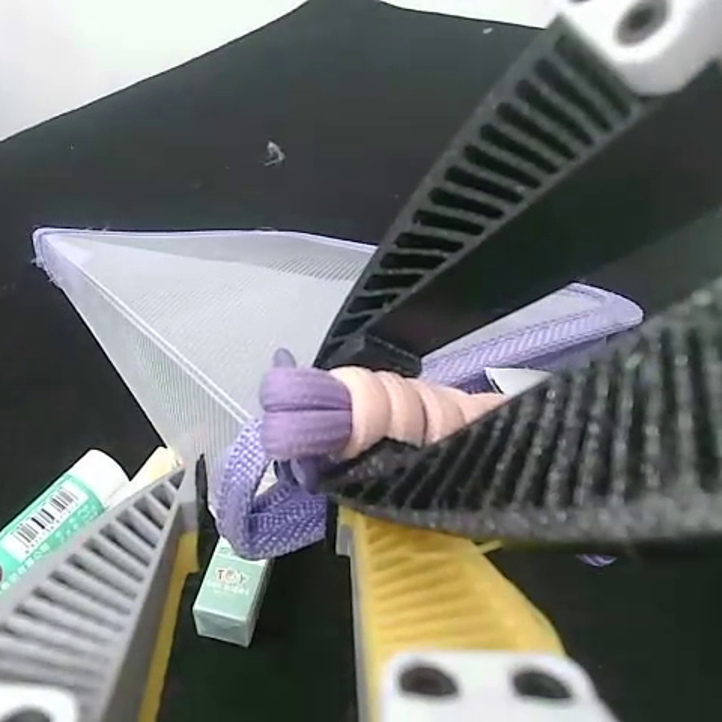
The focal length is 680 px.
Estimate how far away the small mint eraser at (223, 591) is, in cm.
20.1
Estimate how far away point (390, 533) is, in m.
0.104
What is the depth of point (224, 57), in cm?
58.7
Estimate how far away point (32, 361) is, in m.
0.316
